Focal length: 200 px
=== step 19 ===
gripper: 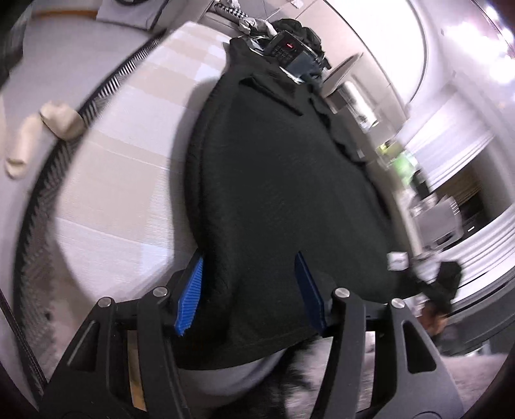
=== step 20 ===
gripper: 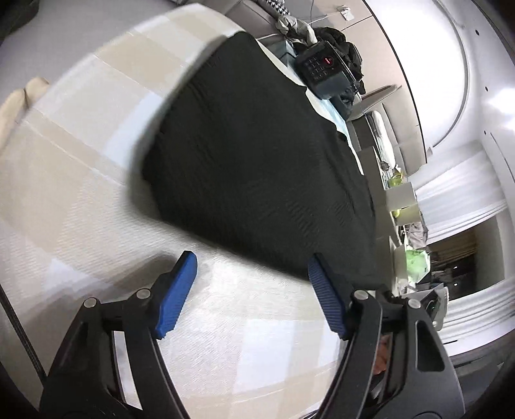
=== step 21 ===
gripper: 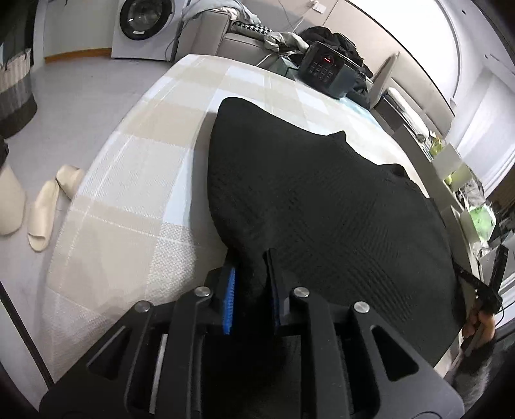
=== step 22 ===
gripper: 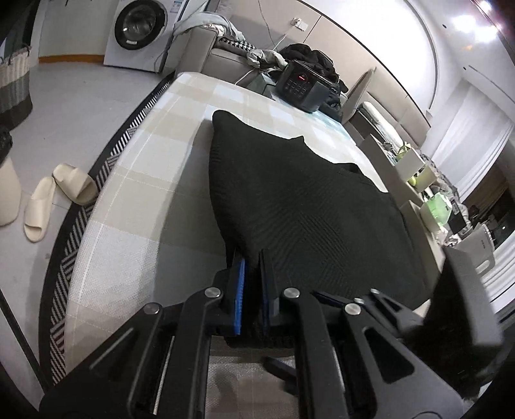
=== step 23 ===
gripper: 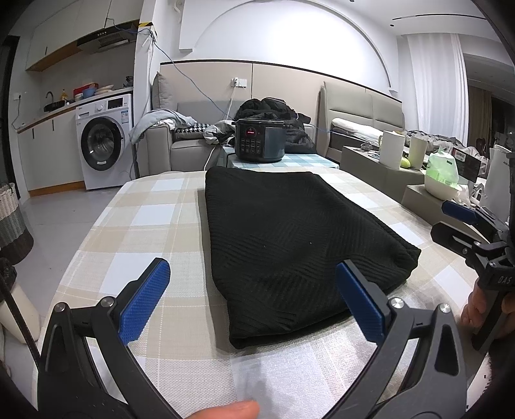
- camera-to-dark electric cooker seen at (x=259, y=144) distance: 39.8 in.
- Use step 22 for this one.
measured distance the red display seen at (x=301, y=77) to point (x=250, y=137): 31.8 in.
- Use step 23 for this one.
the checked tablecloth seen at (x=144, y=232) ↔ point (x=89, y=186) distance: 78.0 in.
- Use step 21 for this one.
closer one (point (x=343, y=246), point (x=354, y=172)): Point (x=343, y=246).
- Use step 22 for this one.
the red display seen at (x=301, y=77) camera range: 34.0 in.
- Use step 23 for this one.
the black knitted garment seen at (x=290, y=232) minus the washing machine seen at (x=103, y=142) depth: -45.1 in.
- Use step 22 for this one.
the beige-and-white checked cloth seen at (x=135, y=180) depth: 8.3 in.
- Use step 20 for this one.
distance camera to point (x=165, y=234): 5.3 in.
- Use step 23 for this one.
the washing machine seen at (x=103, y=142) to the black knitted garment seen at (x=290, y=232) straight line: 78.8 in.
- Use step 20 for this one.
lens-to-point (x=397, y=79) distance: 68.2 in.
